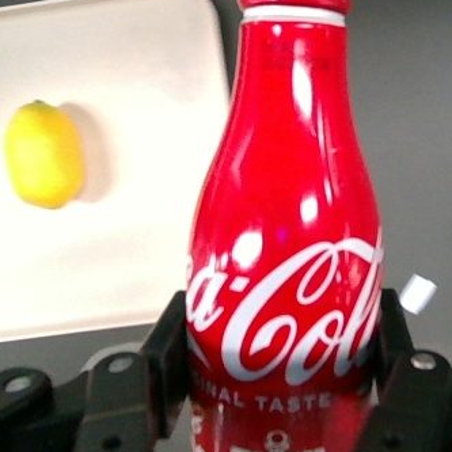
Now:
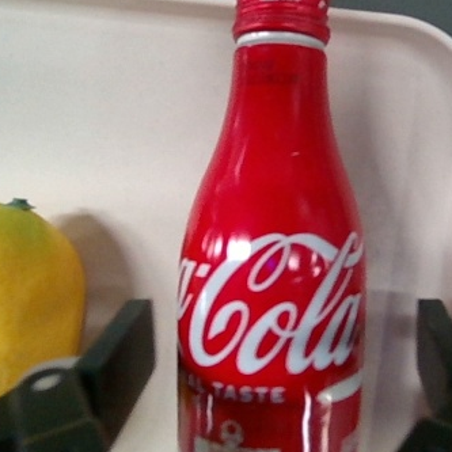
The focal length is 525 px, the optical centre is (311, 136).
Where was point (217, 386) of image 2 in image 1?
moved
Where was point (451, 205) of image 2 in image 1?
[218, 57]
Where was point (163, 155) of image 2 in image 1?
[91, 69]
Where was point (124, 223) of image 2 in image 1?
[83, 103]
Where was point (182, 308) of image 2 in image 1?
moved
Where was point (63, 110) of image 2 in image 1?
[38, 62]
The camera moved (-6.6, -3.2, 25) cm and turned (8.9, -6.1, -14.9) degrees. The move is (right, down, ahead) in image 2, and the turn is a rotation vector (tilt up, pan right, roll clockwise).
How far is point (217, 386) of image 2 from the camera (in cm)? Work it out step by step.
Match in image 1: it moved, so can't triangulate
Depth by eye ≈ 12.5 cm
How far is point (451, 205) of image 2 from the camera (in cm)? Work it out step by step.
Match in image 1: (218, 57)
Lens distortion: small
With the camera's turn undone = (218, 57) rotated by (-8.9, 6.1, 14.9) degrees = (288, 125)
Shift in x = 288 − 451 = -163 px
Pixels from centre = 288 − 311 = -23 px
Depth = (focal length × move right − pixels from centre × move ahead) ÷ shift = (525 × (-6.6) − (-23) × 25) ÷ (-163) = (-3465 − (-575)) ÷ (-163) = -2890 ÷ (-163) = 17.7 cm
